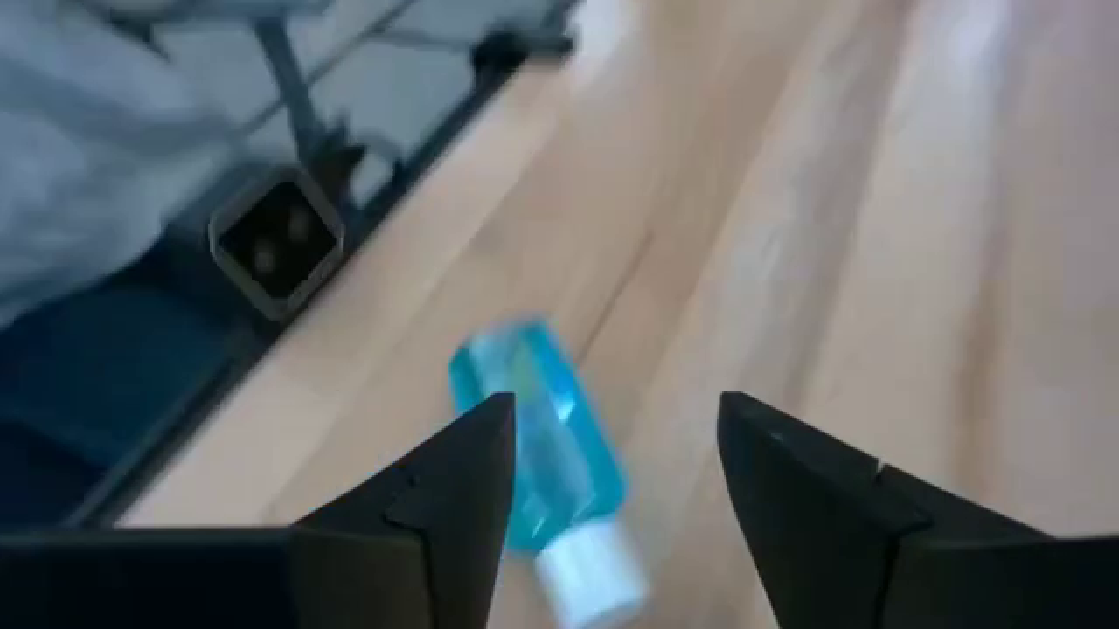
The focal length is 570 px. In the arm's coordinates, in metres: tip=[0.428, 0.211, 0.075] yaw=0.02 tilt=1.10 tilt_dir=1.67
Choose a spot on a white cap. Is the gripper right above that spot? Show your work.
White cap: at (588, 568)
Going straight down, the gripper lands at: (636, 537)
Error right in the picture ~ -0.012 m
Error up in the picture ~ -0.013 m
Picture right, in the arm's axes = (cos(yaw), sin(yaw)) = (cos(0.02), sin(0.02)) = (1.000, 0.020)
Picture up, in the arm's axes = (-sin(yaw), cos(yaw)) = (-0.020, 1.000)
Move = error right * picture right + error up * picture up = -0.012 * (1.000, 0.020) + (-0.013) * (-0.020, 1.000) = (-0.012, -0.013) m
New position = tip + move = (0.428, 0.211) + (-0.012, -0.013) = (0.416, 0.198) m
Length of the move = sqrt((-0.012)**2 + (-0.013)**2) = 0.018 m
Lined up (within 0.02 m)? 0.018 < 0.02, so yes
